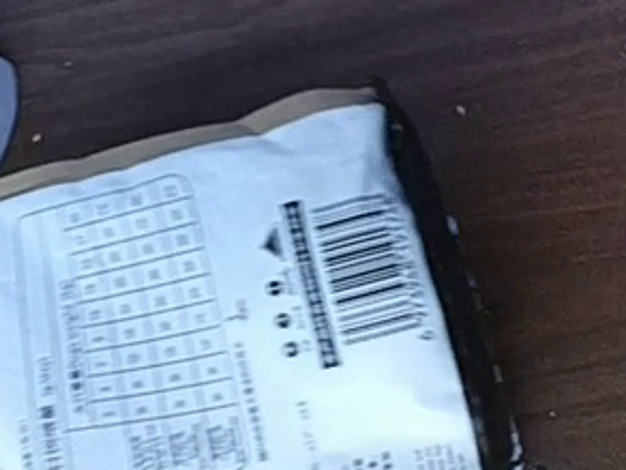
The photo places the point at (x=256, y=144) at a depth of twenty-seven centimetres.
The photo places the point at (x=554, y=277) at a depth of thirty-five centimetres.
The photo places the point at (x=138, y=114) at a depth of forty-three centimetres.
The photo places the point at (x=262, y=226) at a depth of twenty-seven centimetres.
The photo places the point at (x=247, y=284) at a depth of twenty-seven centimetres.
The photo places the point at (x=386, y=445) at a depth of twenty-five centimetres.
The estimated depth of the point at (x=63, y=265) from the camera is twenty-eight centimetres.
